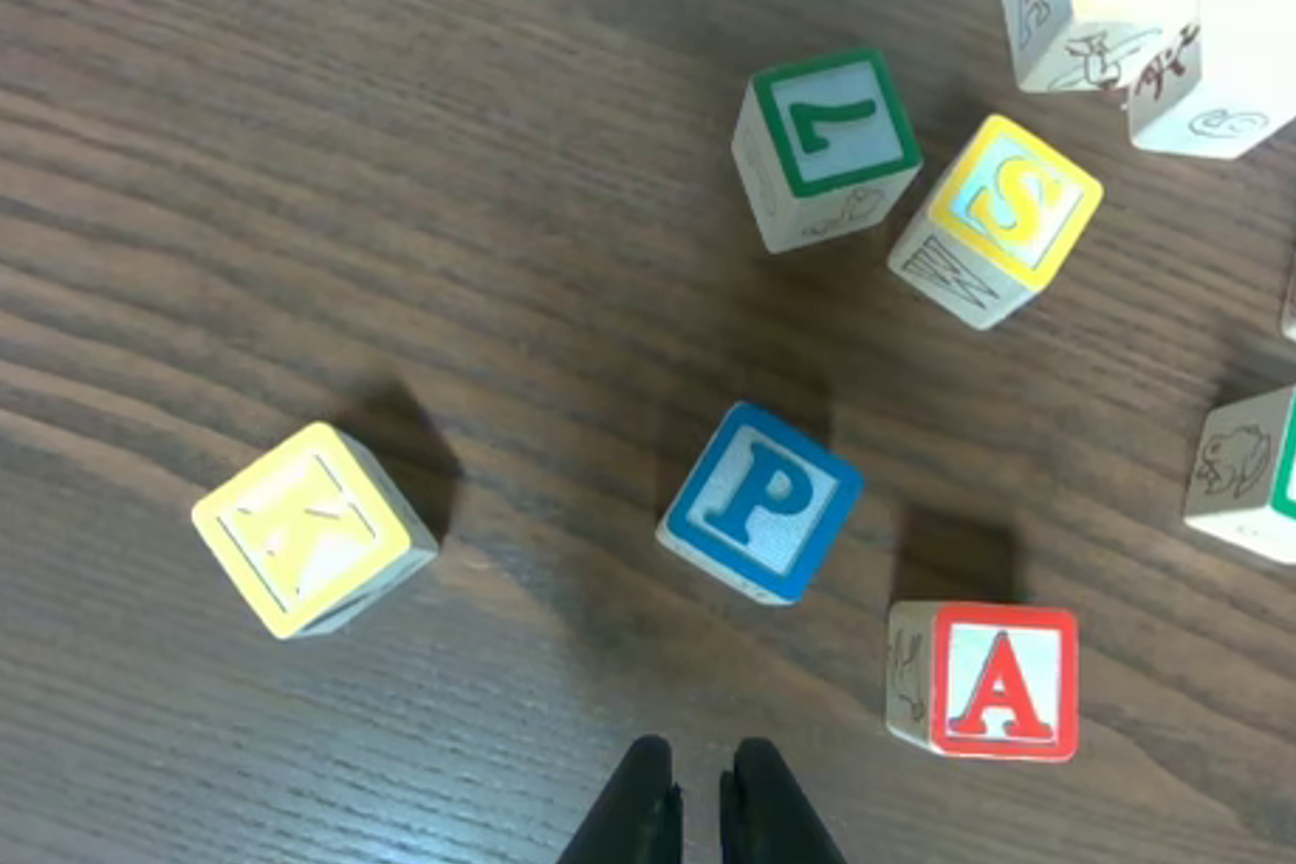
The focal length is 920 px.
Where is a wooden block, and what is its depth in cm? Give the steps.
Location: (1000, 224)
Edges: (943, 307), (1051, 148)
Span in the image = √((1051 − 943)² + (307 − 148)²) = 192 px
Physical span ≈ 4.1 cm
Depth = focal length × physical span / span in the image = 920 × 4.1 / 192 = 19.6 cm
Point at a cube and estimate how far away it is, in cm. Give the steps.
Location: (823, 136)
Edges: (801, 63), (849, 231)
Span in the image = √((849 − 801)² + (231 − 63)²) = 175 px
Physical span ≈ 3.8 cm
Depth = focal length × physical span / span in the image = 920 × 3.8 / 175 = 20.0 cm
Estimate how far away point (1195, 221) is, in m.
0.231
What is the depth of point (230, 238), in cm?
20.7
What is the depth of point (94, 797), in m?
0.187
